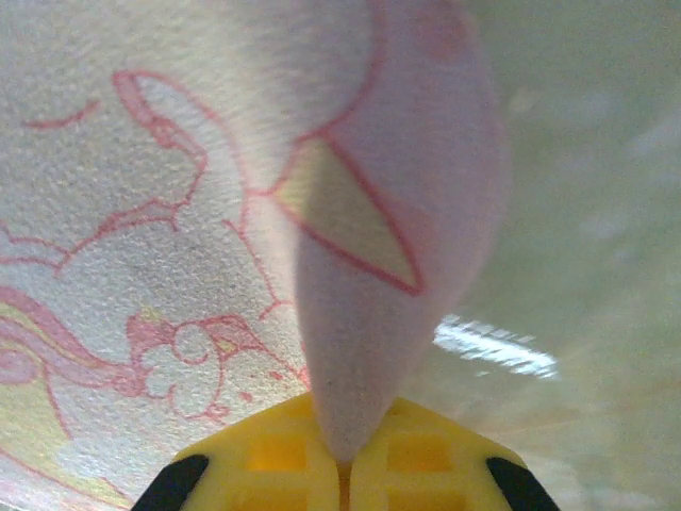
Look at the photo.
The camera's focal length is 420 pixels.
Is point (552, 35) nearer to the camera than point (292, 331), or the other way round? Answer in a sentence.
Answer: In this photo, of point (292, 331) and point (552, 35), the one closer to the camera is point (552, 35).
Quick check: how far is the worktop at (597, 160) from the printed coaster at (160, 213)? Round it. Reply in plain English.
Answer: Straight-line distance, the worktop at (597, 160) to the printed coaster at (160, 213): 8cm.
Now find how far point (110, 326) is from point (552, 35). Round it. Answer in a sentence.
Answer: distance from point (552, 35) to point (110, 326) is roughly 10cm
Depth to the worktop at (597, 160), please. Round it. Answer in a sentence.
Answer: The distance from the camera to the worktop at (597, 160) is 7cm.
distance camera the printed coaster at (160, 213)
Round it. Answer in a sentence.
Answer: The printed coaster at (160, 213) has a depth from the camera of 8cm.
